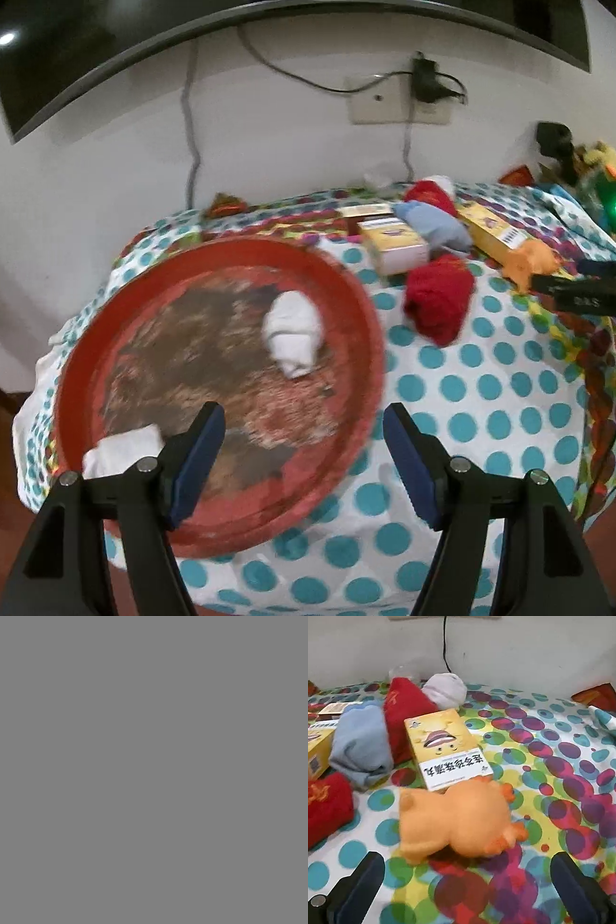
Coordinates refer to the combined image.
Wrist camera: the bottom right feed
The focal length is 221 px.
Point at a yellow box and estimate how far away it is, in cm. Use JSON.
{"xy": [446, 750], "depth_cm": 16.9}
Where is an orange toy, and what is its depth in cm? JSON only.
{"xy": [457, 822], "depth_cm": 12.2}
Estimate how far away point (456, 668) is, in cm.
30.5
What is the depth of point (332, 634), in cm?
25.6
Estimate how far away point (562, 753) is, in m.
0.22
